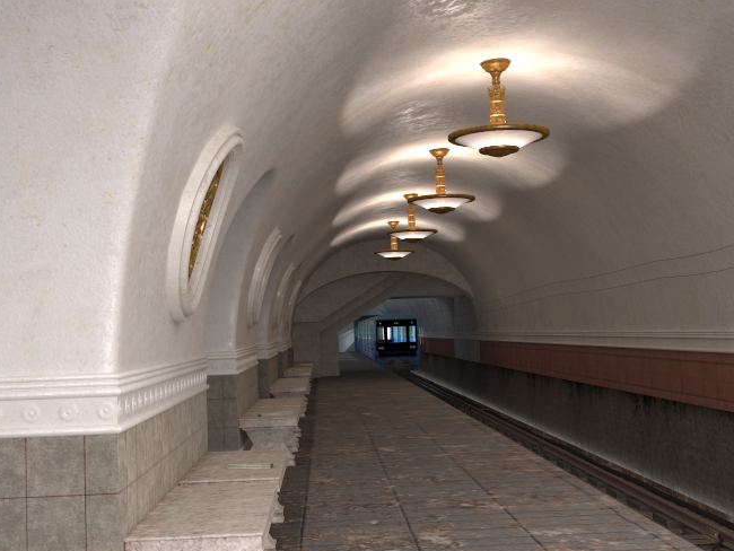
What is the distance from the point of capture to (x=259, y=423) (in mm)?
10397

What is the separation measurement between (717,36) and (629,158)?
3.92 metres

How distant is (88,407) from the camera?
4359 mm

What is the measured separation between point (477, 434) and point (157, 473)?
315 inches

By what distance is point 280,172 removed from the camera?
31.1ft

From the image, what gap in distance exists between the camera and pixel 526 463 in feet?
32.8

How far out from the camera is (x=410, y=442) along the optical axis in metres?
12.2

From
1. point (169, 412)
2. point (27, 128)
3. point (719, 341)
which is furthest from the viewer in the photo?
point (719, 341)

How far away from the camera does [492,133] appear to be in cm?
959

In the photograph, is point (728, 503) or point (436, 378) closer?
point (728, 503)

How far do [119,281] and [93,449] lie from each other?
0.74 meters

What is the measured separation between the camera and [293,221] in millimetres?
13585

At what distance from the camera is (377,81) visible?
934cm

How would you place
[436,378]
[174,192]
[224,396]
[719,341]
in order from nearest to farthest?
1. [174,192]
2. [224,396]
3. [719,341]
4. [436,378]

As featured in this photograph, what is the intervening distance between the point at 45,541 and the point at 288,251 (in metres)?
11.6

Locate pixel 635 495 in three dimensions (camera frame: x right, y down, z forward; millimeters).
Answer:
(3540, 2899, 13214)

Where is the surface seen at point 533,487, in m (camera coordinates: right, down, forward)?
(1.41, 1.80, 8.51)

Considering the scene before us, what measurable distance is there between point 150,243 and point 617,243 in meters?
10.8

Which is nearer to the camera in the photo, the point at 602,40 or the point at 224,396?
the point at 602,40

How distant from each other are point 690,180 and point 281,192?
177 inches

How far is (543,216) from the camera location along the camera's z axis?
56.0ft

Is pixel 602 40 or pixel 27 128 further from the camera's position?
pixel 602 40

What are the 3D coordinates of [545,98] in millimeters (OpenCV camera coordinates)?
(2019, -1994, 11273)
